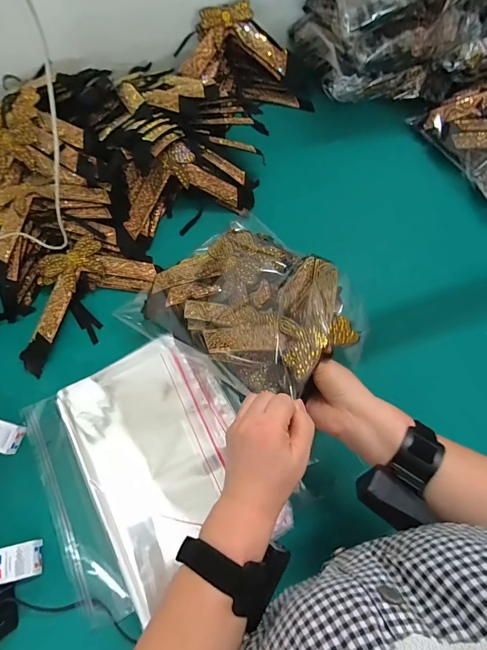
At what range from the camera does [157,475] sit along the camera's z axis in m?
0.476

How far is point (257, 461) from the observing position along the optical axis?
30.1 centimetres

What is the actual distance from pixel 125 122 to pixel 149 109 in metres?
0.046

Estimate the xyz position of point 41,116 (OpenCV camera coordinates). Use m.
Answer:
(-0.324, -0.335, 0.566)

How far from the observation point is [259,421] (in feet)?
1.022

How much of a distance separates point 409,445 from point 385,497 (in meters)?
0.053

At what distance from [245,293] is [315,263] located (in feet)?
0.345

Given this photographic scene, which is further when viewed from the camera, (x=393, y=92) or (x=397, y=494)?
(x=393, y=92)

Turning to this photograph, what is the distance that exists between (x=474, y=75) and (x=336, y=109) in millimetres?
256

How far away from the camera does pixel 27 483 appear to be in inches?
19.03

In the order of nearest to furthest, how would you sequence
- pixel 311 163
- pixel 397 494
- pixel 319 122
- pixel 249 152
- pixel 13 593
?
pixel 397 494
pixel 13 593
pixel 249 152
pixel 319 122
pixel 311 163

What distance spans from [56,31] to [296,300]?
0.860 metres

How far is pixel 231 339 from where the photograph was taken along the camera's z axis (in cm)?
39.9

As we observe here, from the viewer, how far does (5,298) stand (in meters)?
0.558

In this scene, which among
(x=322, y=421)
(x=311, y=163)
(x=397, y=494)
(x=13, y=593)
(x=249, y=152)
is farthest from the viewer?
(x=311, y=163)

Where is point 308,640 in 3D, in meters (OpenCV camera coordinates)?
(0.037, 0.181, 0.202)

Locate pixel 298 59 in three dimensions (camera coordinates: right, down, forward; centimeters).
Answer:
(10.7, -51.7, 68.7)

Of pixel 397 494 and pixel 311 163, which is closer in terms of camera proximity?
pixel 397 494

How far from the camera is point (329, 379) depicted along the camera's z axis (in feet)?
1.218

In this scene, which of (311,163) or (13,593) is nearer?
(13,593)

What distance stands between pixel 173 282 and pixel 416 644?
0.455 meters

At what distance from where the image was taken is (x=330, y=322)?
1.259ft

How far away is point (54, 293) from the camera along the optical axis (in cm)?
55.1
